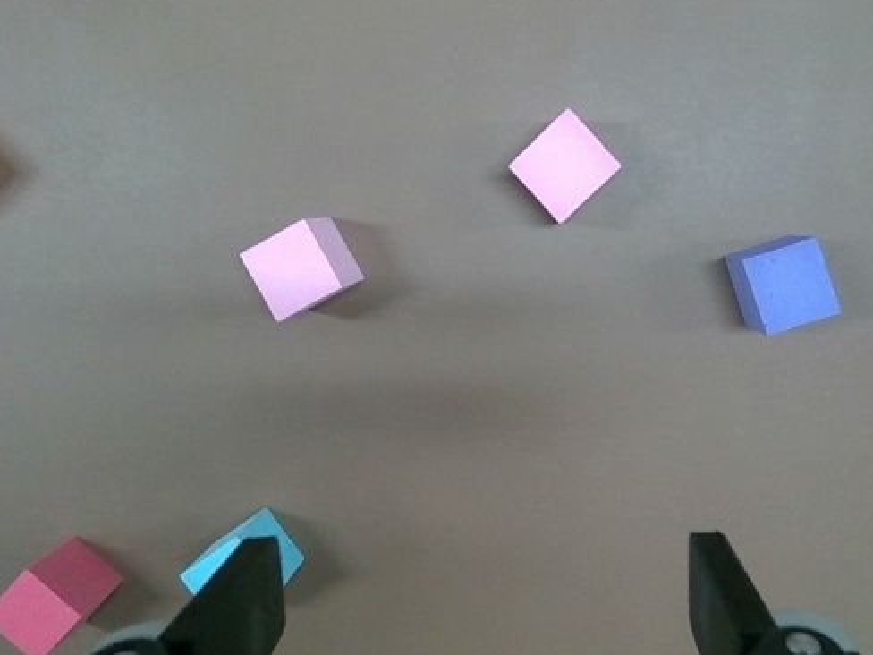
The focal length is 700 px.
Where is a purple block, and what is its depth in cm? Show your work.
Pixel: (784, 283)
Edge pixels: (769, 242), (796, 327)
Size in the image = sqrt((796 - 769)^2 + (327 - 242)^2) = 89 px
True size ≈ 6.7 cm
Distance = focal length * true size / size in the image = 700 * 6.7 / 89 = 52.7 cm
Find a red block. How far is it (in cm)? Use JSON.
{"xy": [50, 596], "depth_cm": 56.2}
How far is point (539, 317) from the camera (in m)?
0.582
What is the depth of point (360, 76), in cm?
56.4
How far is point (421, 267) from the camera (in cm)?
58.1
